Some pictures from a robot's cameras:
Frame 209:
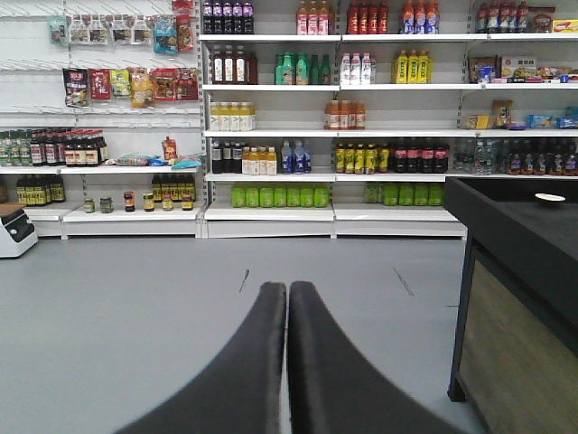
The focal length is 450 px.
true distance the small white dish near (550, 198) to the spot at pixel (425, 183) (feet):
6
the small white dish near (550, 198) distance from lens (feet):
4
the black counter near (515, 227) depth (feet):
3
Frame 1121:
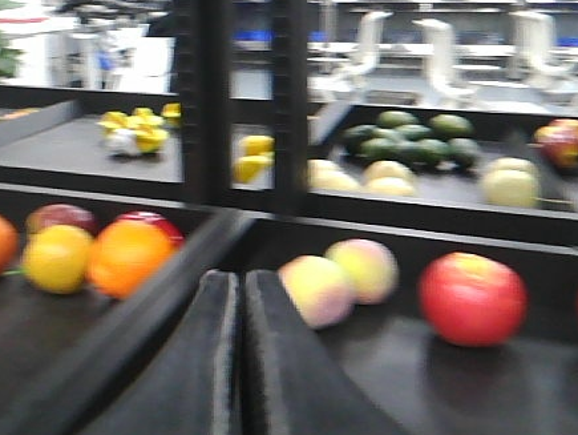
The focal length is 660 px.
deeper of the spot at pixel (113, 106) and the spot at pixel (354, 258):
spot at pixel (113, 106)
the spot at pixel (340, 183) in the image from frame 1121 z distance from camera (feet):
3
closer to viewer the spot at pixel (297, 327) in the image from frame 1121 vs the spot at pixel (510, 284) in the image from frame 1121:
spot at pixel (297, 327) in the image from frame 1121
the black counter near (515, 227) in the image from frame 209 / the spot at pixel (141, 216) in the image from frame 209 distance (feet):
8
